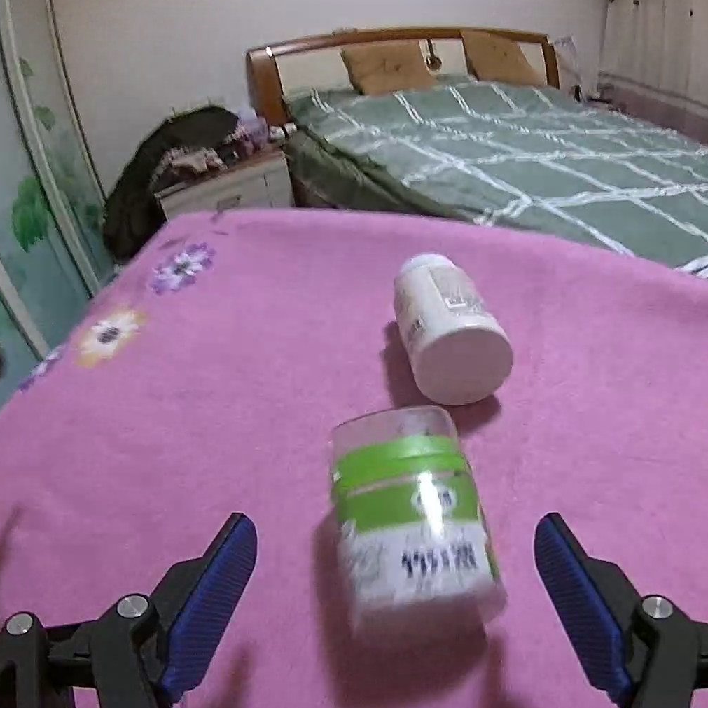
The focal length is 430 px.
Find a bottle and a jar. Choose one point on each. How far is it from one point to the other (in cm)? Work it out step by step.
Bottle: at (452, 332), depth ≈ 18.6 cm
Jar: at (413, 511), depth ≈ 12.5 cm
Offset in the image plane ≈ 6.7 cm
Depth offset = 18.6 - 12.5 = 6.1 cm
Total distance = √(offset in the image plane² + depth offset²) = √(6.7² + 6.1²) = 9.1 cm
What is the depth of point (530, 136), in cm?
127.2
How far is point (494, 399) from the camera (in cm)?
21.0
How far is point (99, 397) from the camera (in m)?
0.25
